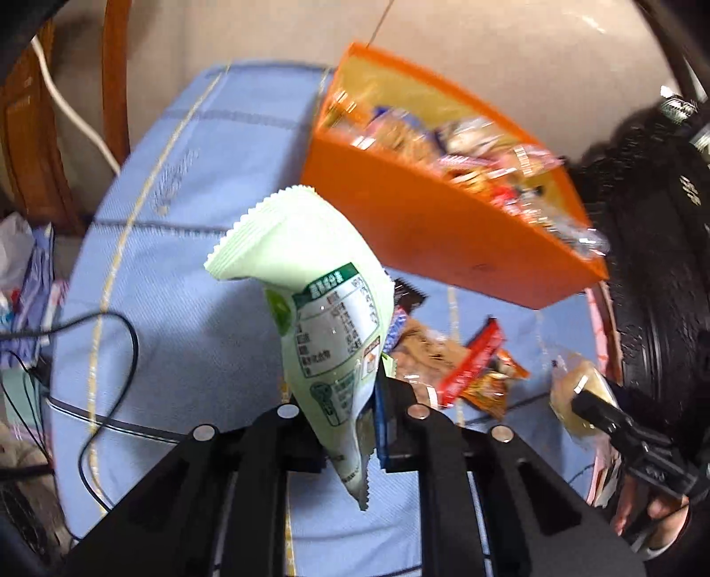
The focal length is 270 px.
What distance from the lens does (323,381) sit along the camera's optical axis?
6.8 centimetres

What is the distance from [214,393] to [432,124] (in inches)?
14.64

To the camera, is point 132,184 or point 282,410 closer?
point 282,410

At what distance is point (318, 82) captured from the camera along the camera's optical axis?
1.045ft

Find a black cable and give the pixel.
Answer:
[135, 350]

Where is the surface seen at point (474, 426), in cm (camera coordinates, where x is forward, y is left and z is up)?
(21.6, -11.5, -12.5)

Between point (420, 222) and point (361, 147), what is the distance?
6.7 centimetres

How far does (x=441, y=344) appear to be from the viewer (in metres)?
0.197

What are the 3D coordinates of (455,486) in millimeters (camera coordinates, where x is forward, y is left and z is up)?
(47, -23, -44)

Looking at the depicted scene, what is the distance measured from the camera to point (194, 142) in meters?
0.221

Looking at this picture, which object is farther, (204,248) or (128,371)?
(204,248)

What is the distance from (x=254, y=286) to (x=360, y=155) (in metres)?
0.125

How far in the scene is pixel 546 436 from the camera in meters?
0.240

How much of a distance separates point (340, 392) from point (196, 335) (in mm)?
148

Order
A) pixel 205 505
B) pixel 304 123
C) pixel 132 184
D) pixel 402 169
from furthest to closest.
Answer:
1. pixel 304 123
2. pixel 132 184
3. pixel 402 169
4. pixel 205 505

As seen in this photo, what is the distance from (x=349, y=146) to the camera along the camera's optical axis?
119mm

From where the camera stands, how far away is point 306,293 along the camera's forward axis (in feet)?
0.215

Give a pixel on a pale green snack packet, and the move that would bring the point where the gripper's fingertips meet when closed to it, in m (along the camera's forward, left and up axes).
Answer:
(320, 293), offset (-0.065, 0.007, 0.035)

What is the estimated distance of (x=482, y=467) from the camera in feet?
0.199
